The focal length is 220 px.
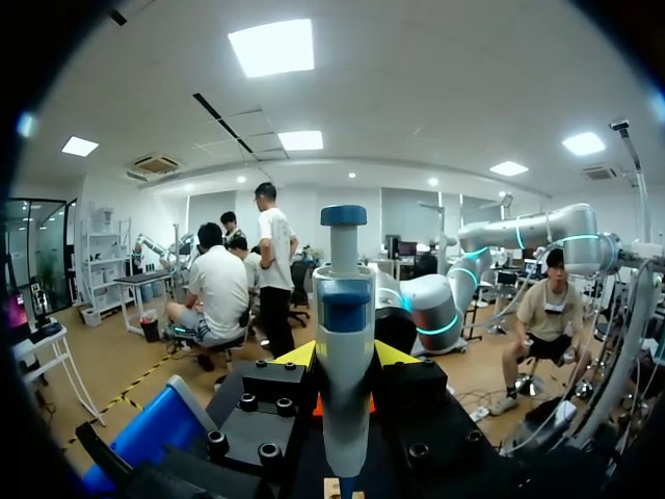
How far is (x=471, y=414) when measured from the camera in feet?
3.52

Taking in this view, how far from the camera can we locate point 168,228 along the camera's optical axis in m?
4.45

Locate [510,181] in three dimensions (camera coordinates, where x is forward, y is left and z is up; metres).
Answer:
(3.768, -3.869, 1.807)

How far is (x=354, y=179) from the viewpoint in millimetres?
4650

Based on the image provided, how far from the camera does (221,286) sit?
132.0cm

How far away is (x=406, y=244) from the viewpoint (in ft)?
17.51

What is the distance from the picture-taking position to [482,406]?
3.574ft

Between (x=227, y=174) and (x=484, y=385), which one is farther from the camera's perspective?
(x=227, y=174)

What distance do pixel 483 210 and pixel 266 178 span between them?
6.02m

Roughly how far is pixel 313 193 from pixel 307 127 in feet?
9.02

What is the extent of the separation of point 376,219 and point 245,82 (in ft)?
14.54

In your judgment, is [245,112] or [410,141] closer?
[245,112]

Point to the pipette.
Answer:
[344,355]

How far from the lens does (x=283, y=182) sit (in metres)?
4.73

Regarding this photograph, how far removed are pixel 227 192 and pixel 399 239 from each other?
467.8cm

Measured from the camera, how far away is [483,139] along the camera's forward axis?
227.9 centimetres

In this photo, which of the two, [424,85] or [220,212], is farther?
[220,212]

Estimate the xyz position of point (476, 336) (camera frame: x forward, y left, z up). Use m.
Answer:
(2.416, -1.769, -1.016)
